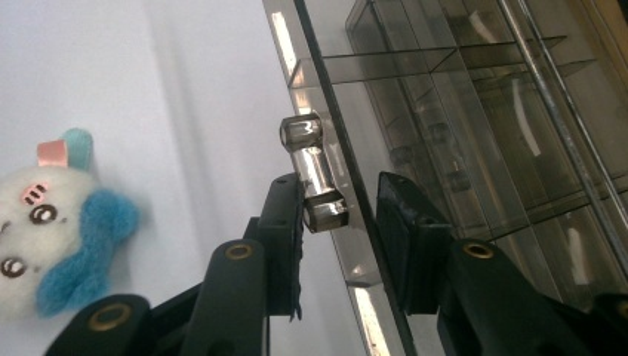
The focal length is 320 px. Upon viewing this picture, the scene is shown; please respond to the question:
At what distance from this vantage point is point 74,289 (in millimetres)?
129

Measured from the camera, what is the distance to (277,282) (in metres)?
0.07

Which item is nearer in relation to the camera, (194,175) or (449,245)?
(449,245)

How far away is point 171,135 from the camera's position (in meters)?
0.18

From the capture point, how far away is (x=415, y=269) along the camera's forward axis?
0.08 m

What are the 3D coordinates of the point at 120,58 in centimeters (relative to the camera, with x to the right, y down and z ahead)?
(-11.1, -6.8, 18.4)

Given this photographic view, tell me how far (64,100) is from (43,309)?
10.8 cm

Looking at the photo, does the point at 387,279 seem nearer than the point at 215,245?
Yes

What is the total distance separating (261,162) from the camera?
18.8cm

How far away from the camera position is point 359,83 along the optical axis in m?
0.22

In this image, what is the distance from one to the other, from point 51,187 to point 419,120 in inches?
6.92

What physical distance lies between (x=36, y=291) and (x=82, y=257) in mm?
18

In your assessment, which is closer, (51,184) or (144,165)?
(51,184)

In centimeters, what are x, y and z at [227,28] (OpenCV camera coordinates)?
(-5.5, -9.5, 20.5)

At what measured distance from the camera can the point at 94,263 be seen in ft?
0.44

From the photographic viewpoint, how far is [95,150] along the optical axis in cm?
16.8

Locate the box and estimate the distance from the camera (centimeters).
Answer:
(461,111), 14.9 centimeters

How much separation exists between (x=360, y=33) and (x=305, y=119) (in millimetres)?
136
